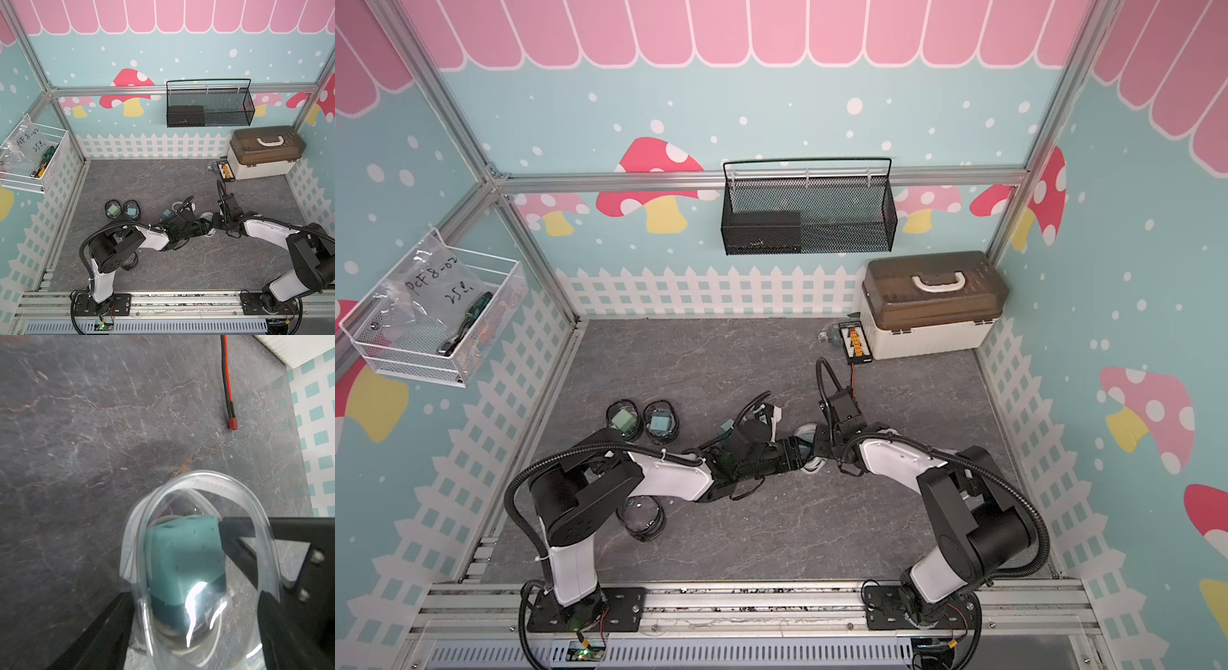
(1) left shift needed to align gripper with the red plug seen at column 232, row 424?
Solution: Nope.
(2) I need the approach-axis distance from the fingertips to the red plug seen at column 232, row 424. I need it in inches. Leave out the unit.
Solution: 6.4
